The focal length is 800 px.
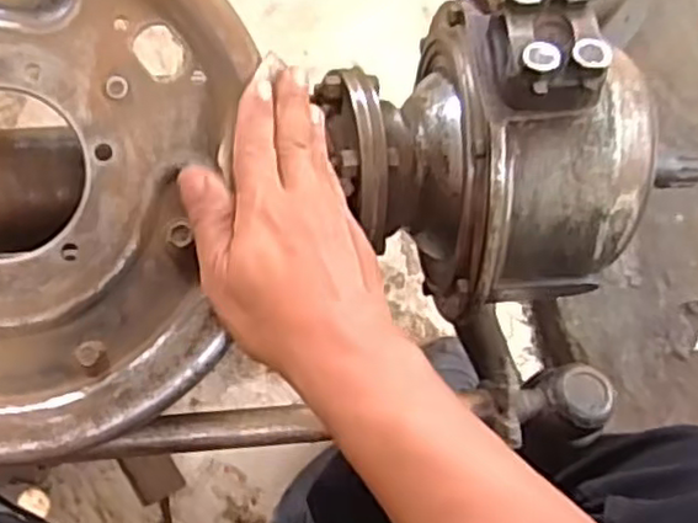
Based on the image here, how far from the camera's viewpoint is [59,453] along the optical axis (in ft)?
1.295

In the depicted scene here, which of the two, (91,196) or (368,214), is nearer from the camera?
(91,196)

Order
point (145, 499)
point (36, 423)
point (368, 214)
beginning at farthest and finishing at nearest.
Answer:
point (145, 499), point (368, 214), point (36, 423)

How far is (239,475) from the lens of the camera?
761mm

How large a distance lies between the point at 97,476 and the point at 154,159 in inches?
16.34

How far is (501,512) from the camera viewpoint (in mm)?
324

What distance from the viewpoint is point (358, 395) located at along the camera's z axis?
34.9cm

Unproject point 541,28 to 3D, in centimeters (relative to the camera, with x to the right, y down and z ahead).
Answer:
(9.7, -12.2, 46.0)

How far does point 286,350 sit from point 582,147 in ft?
0.686

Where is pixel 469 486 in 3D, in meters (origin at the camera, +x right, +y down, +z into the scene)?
(0.046, 0.091, 0.329)

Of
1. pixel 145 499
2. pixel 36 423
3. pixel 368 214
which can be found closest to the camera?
pixel 36 423

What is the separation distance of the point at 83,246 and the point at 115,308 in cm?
3.8

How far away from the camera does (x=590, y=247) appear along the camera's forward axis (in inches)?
19.39

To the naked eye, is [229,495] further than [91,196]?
Yes

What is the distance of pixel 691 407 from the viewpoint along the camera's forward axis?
85.4 cm

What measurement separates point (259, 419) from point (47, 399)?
116mm

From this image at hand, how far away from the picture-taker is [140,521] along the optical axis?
0.728 meters

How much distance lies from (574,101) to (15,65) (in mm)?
295

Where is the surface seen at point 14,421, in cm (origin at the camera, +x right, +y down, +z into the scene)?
(-17.3, 8.3, 38.8)

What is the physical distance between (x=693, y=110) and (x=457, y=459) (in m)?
0.697

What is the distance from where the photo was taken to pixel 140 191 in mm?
426

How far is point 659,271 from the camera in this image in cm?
86.5

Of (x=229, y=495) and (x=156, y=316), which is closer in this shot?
(x=156, y=316)
